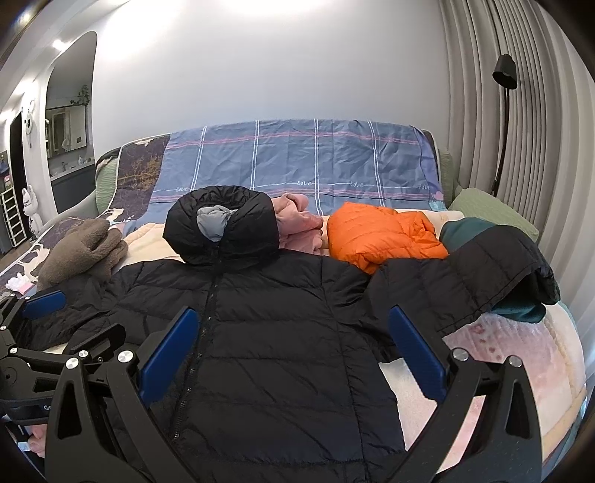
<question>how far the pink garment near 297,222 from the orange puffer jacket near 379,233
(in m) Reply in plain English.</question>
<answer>0.155 m</answer>
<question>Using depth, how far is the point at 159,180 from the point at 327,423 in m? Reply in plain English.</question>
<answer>Somewhere around 1.280 m.</answer>
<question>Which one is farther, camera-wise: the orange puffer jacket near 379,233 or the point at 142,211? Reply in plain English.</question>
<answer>Farther: the point at 142,211</answer>
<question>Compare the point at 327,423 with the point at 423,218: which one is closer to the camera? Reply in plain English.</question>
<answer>The point at 327,423, I think.</answer>
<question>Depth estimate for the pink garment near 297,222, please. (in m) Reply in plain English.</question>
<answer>Somewhere near 0.431 m.</answer>
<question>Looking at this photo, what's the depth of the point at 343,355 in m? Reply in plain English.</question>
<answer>0.238 m or so.</answer>
